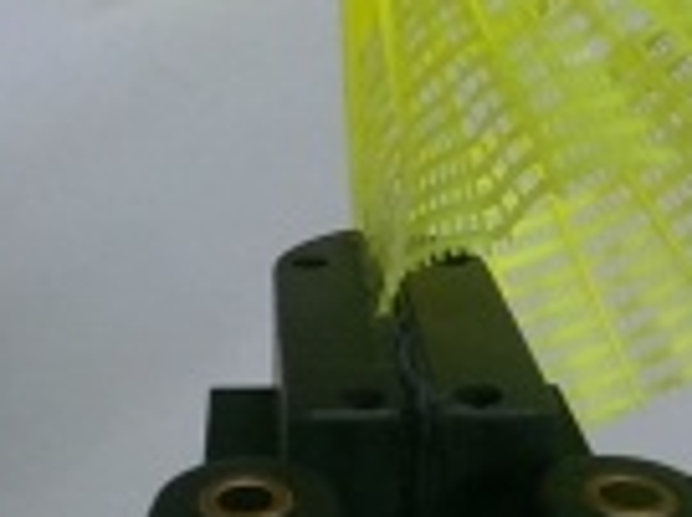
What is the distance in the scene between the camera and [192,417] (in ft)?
0.925

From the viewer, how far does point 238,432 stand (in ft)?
0.316

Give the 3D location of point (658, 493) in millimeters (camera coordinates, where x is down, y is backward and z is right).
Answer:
(17, -81, 23)

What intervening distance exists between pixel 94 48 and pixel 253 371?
105mm

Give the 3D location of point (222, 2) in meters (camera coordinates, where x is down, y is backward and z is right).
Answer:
(-0.075, -0.339, -0.037)

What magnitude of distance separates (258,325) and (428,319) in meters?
0.200

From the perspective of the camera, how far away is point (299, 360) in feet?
0.310

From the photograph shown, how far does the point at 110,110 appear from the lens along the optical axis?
31.3cm

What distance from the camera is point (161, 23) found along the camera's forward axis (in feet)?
1.082

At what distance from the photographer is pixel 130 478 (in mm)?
271

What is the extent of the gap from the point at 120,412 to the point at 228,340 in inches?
1.38

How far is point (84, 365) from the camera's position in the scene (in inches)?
11.02

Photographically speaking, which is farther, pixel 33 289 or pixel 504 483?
pixel 33 289

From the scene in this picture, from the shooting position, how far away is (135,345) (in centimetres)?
28.6

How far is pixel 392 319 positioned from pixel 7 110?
0.228 meters
